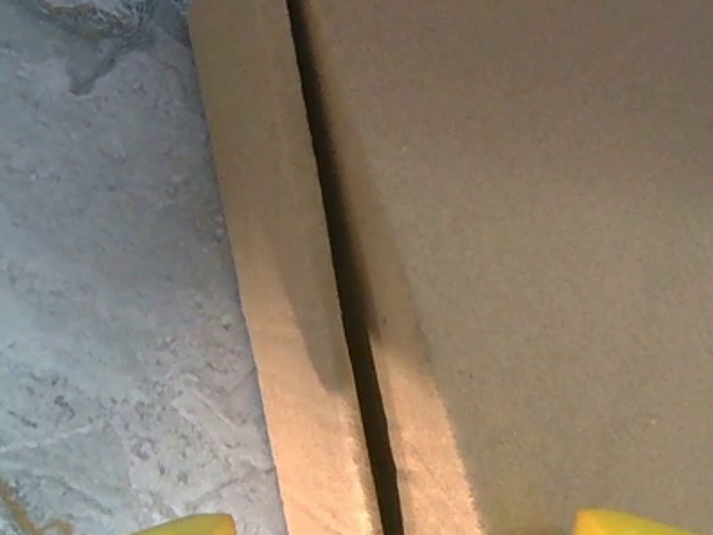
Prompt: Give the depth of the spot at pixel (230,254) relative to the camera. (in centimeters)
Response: around 13.8 centimeters

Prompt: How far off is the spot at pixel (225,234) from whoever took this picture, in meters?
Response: around 0.138 meters

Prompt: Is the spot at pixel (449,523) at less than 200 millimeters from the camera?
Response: yes

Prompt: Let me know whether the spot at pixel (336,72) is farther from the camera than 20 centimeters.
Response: no

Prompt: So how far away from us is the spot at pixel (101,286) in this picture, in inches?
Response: around 5.0 inches

